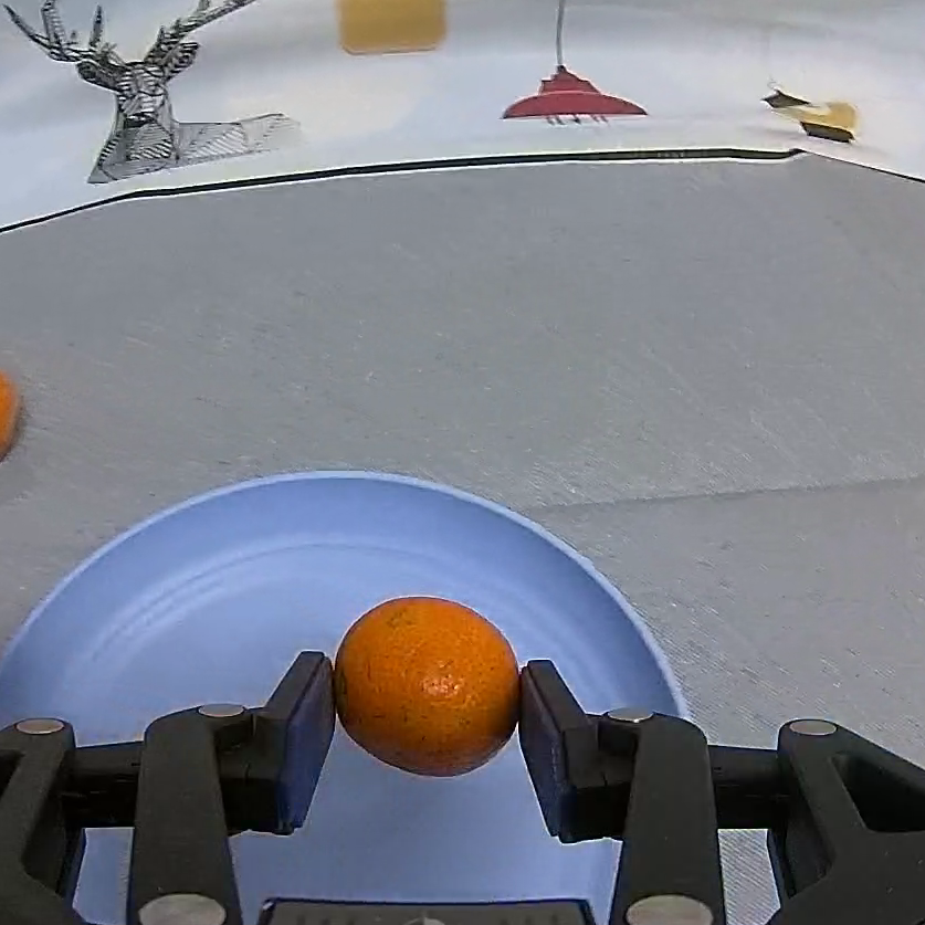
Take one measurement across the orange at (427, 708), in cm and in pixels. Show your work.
Real size ≈ 3.2 cm
Edges: (427, 597), (427, 776)
Size in the image = 776 − 597 = 179 px
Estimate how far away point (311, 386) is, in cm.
31.0
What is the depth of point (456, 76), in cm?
43.9
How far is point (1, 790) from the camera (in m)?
0.081
